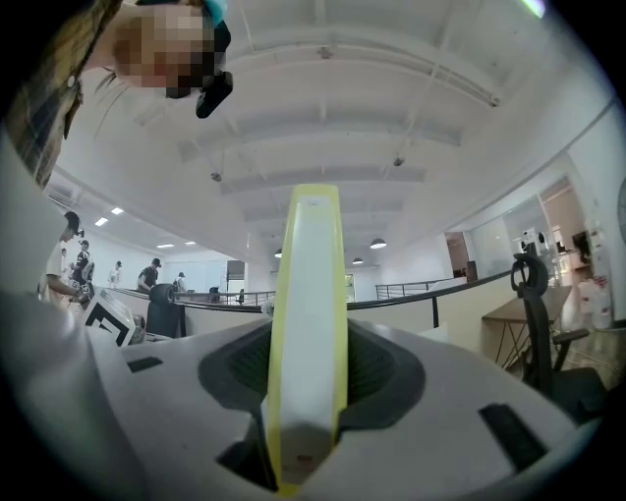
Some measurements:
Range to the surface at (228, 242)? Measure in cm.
Approximately 437.6 centimeters
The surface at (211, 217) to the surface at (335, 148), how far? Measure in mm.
Approximately 3531 millimeters
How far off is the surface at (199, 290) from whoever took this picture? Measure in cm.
Approximately 482.4 centimeters
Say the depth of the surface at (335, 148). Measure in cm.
Approximately 262.5 centimeters
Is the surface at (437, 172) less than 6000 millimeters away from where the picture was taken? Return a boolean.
True
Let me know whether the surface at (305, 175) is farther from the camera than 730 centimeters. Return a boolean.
False
